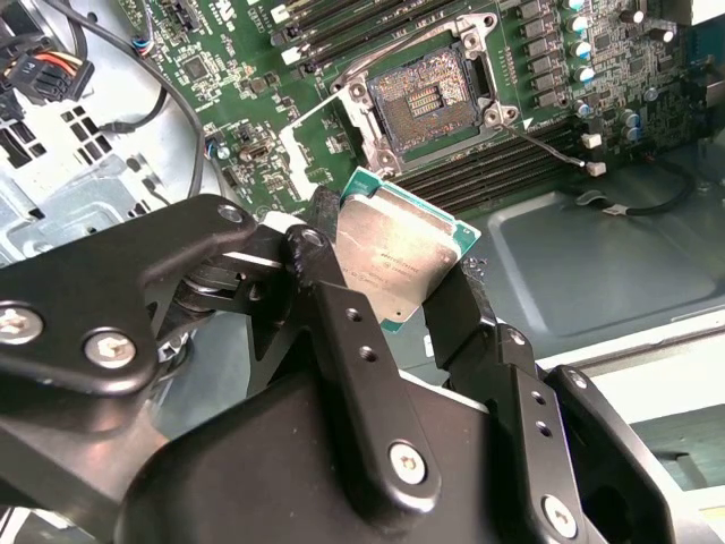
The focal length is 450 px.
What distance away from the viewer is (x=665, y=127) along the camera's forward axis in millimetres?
282

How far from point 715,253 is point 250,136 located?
26.8 cm

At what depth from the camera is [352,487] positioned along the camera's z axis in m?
0.063

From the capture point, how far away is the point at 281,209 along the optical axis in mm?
322

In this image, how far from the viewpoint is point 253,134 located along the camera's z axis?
0.291m

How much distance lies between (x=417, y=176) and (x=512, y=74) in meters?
0.084

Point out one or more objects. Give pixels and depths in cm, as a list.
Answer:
- green motherboard (216, 68): 26.9 cm
- cpu cover (308, 146): 29.6 cm

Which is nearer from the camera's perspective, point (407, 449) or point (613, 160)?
point (407, 449)

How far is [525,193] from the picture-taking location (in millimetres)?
310

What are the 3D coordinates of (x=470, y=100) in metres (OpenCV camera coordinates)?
(0.067, -0.104, 0.275)

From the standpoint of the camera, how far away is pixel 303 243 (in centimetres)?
11.3

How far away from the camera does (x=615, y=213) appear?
0.271 m

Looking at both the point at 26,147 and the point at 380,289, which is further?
the point at 26,147

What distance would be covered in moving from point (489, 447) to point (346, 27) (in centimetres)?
24.2

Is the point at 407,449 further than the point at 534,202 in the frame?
No

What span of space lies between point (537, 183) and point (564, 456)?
0.256 metres

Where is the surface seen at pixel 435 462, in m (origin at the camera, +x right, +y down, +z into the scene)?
(0.011, 0.029, 0.068)

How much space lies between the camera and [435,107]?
10.91 inches
